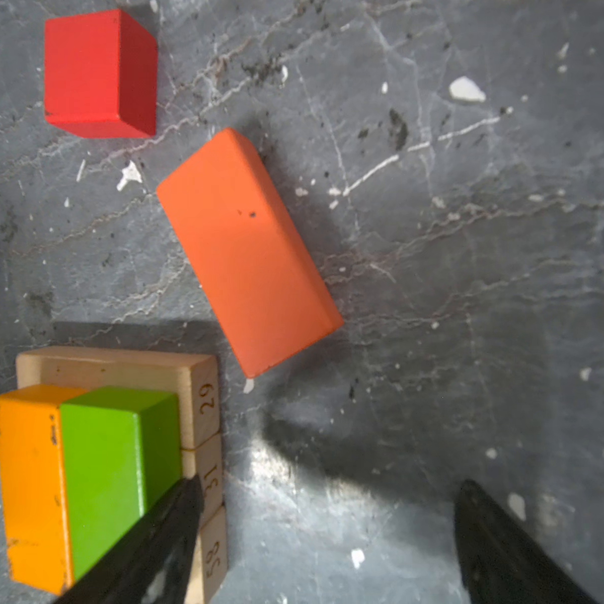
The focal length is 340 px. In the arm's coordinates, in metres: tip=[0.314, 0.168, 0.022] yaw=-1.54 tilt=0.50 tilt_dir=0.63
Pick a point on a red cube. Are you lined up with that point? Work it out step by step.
Red cube: pixel (101, 49)
Where the gripper would land: (334, 471)
Offset right in the image: about -0.066 m
Offset up in the image: about 0.120 m
Image right, in the arm's axes = (cos(yaw), sin(yaw)) = (cos(-1.54), sin(-1.54)) = (0.031, -1.000)
Image up, in the arm's axes = (-sin(yaw), cos(yaw)) = (1.000, 0.031)
Move = offset right * image right + offset up * image up = -0.066 * (0.031, -1.000) + 0.120 * (1.000, 0.031) = (0.118, 0.070) m
Goal = tip + move = (0.314, 0.168) + (0.118, 0.070) = (0.432, 0.238) m
Length of the move = sqrt(0.118^2 + 0.070^2) = 0.137 m
Lined up (within 0.02 m)? 0.137 >= 0.02, so no
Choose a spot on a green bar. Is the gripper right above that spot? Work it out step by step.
Green bar: pixel (121, 424)
Where the gripper would land: (334, 471)
Offset right in the image: about -0.053 m
Offset up in the image: about 0.020 m
Image right, in the arm's axes = (cos(yaw), sin(yaw)) = (cos(-1.54), sin(-1.54)) = (0.031, -1.000)
Image up, in the arm's axes = (-sin(yaw), cos(yaw)) = (1.000, 0.031)
Move = offset right * image right + offset up * image up = -0.053 * (0.031, -1.000) + 0.020 * (1.000, 0.031) = (0.018, 0.054) m
Goal = tip + move = (0.314, 0.168) + (0.018, 0.054) = (0.332, 0.222) m
Length of the move = sqrt(0.018^2 + 0.054^2) = 0.057 m
Lined up (within 0.02 m)? 0.057 >= 0.02, so no
